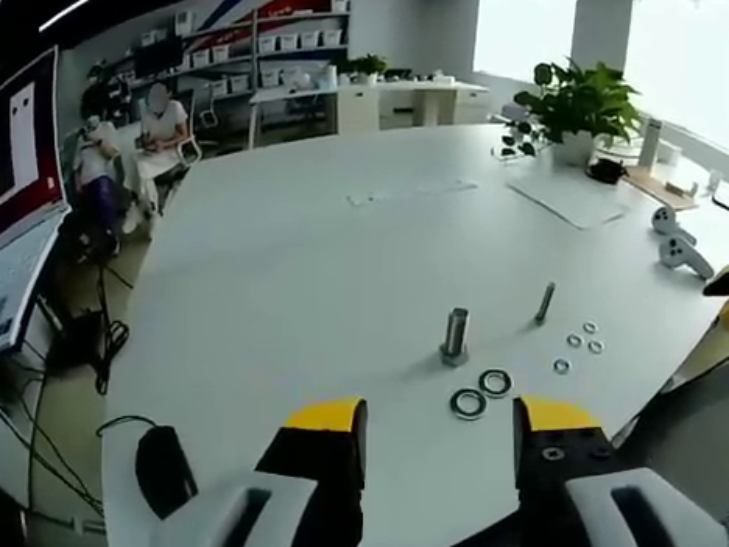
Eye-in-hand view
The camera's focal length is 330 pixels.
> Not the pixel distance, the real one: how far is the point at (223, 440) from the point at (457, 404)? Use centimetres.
Estimated: 23.9 cm.
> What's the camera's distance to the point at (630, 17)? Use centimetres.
Looks like 135.5 cm.
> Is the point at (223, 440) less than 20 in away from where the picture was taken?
yep
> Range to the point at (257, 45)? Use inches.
The camera is 166.7 in from the point at (257, 45).
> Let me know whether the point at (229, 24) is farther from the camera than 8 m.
nope
